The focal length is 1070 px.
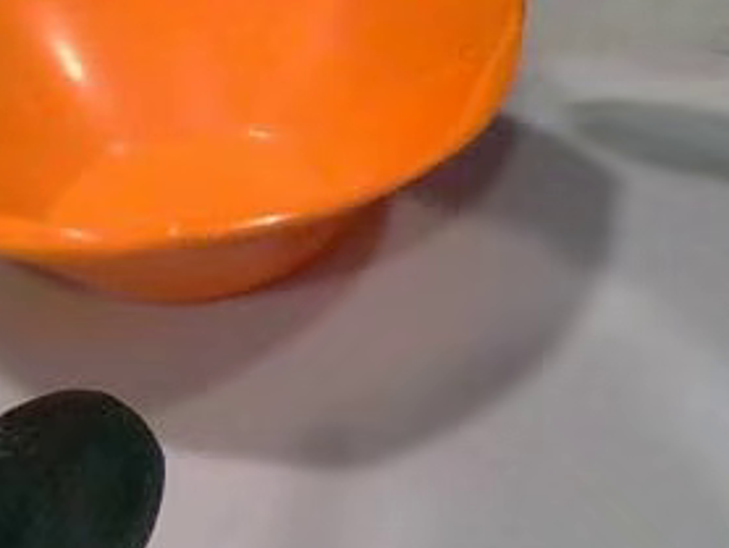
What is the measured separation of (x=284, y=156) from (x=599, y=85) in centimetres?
11.4

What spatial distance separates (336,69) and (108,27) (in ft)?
0.249

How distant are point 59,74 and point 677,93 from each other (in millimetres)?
206

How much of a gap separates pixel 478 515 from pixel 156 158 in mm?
177

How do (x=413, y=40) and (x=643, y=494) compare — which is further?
(x=413, y=40)

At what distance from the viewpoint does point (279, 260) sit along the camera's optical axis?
0.286 metres

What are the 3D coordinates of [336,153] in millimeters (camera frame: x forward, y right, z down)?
(343, -9, -37)

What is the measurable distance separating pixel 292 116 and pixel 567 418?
15.2cm

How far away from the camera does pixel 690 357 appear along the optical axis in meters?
0.267

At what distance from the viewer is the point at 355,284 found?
0.974ft

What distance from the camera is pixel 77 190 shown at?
1.110ft

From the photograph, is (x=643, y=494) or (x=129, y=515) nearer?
(x=129, y=515)

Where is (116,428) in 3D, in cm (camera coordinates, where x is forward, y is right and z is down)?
(9.1, -2.1, 1.3)

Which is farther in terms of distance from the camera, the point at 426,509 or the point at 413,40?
the point at 413,40

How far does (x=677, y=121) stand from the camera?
35.8cm

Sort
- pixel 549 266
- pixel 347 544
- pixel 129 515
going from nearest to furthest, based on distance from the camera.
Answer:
pixel 129 515
pixel 347 544
pixel 549 266

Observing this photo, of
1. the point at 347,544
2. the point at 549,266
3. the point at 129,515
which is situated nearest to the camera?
the point at 129,515

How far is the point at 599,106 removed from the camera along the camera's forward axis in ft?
1.207

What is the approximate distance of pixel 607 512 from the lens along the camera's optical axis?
0.227 m

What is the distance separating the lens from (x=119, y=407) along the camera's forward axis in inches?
3.70

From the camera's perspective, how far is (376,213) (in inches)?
12.71

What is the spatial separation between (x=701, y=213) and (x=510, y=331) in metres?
0.080

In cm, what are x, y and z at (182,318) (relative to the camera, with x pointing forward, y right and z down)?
(28.8, -4.9, 1.2)
